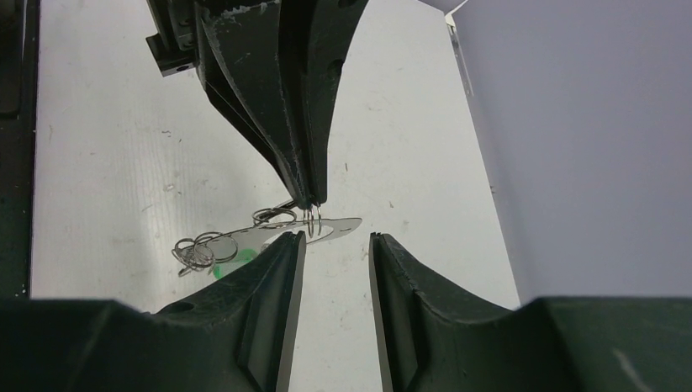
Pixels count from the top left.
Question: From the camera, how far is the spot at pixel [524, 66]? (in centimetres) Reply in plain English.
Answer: About 71.7cm.

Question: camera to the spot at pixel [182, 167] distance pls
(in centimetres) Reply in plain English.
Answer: About 38.6cm.

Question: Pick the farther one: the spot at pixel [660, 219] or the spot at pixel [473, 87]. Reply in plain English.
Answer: I'd go with the spot at pixel [473, 87].

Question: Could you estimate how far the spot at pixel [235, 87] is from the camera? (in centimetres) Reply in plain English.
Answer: The spot at pixel [235, 87] sits about 12.3cm away.

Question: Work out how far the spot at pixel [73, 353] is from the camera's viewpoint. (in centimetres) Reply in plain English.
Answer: Its depth is about 3.0cm.

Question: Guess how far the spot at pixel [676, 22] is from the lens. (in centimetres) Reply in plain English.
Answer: About 52.8cm.

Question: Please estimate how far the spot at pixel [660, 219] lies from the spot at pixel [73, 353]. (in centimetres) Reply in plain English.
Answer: Straight line: 71.6cm.

